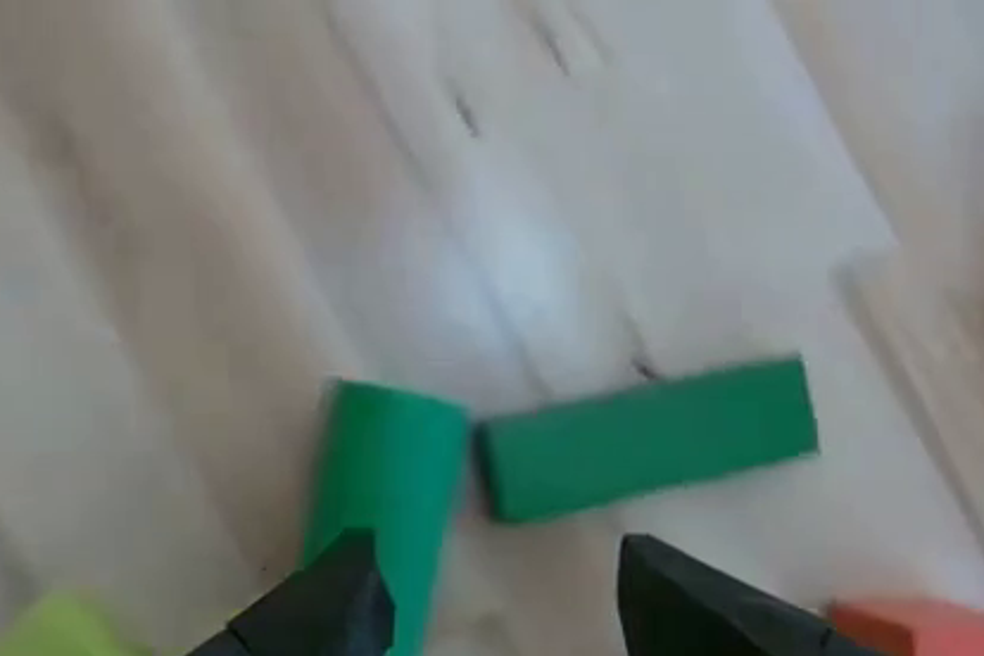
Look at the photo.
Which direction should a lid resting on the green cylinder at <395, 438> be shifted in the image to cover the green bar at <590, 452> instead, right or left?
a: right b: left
a: right
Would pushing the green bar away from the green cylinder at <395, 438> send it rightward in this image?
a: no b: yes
b: yes
